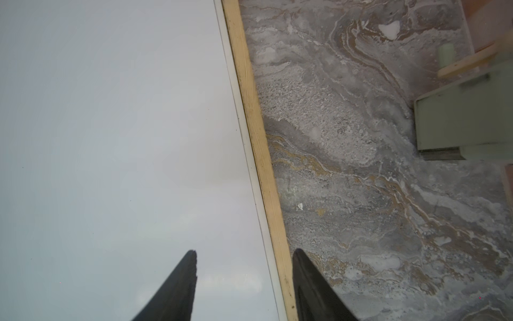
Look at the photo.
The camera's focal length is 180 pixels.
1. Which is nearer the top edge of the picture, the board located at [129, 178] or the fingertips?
the board located at [129, 178]
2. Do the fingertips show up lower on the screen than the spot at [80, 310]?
no
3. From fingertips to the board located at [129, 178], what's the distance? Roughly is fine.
16 centimeters
